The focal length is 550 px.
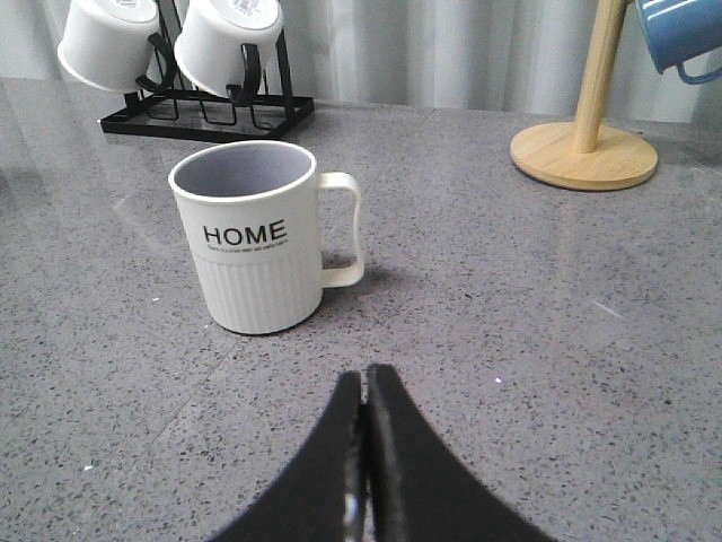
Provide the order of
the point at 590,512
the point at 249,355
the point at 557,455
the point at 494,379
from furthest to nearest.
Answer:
the point at 249,355 → the point at 494,379 → the point at 557,455 → the point at 590,512

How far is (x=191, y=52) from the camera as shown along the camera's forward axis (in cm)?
55.0

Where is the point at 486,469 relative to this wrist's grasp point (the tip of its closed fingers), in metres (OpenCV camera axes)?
(0.056, 0.065, 0.140)

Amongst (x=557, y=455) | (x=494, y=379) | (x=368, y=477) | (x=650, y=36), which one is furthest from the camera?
(x=650, y=36)

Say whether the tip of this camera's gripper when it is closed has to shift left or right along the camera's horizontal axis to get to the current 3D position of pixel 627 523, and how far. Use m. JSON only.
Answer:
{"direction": "right", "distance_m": 0.109}

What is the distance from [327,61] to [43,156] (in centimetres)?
35.4

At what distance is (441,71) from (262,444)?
1.748 ft

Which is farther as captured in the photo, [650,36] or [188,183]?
[650,36]

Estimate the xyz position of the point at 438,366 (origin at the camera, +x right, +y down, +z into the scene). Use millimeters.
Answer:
(45, 61, 312)

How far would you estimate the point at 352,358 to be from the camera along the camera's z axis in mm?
321

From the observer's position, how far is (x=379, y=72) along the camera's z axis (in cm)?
71.1

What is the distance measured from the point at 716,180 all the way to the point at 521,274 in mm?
230

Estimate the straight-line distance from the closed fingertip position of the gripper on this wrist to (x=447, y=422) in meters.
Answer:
0.17

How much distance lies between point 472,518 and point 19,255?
0.47 metres

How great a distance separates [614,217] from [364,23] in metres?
0.40

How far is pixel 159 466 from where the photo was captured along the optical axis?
26.7cm

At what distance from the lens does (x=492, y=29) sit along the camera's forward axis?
2.111ft

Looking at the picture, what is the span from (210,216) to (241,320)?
0.07 meters

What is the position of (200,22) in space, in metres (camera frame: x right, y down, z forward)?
(-0.146, -0.219, 0.519)

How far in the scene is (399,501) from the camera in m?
0.07

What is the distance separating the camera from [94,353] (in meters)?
0.34

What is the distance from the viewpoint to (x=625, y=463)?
0.26 metres

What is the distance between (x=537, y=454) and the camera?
0.858 ft

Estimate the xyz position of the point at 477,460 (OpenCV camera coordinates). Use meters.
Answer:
(0.056, 0.094, 0.261)

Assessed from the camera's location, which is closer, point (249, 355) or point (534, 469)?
point (534, 469)

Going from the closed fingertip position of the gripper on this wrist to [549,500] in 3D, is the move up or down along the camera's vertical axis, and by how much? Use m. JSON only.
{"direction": "down", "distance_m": 0.073}

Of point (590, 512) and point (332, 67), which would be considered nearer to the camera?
point (590, 512)
